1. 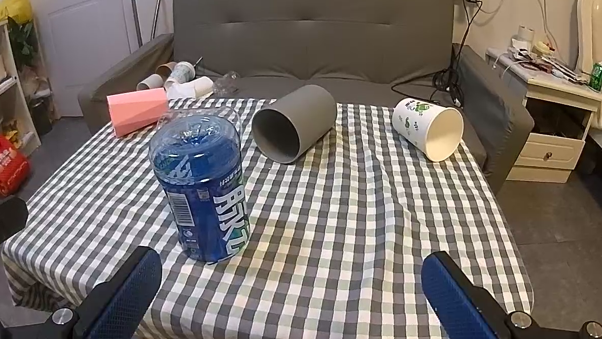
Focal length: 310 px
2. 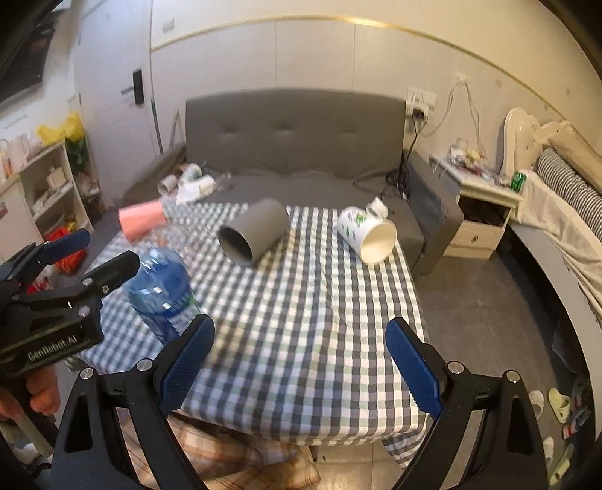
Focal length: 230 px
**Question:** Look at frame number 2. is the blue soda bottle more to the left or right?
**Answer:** left

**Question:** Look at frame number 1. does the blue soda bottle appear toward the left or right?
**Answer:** left

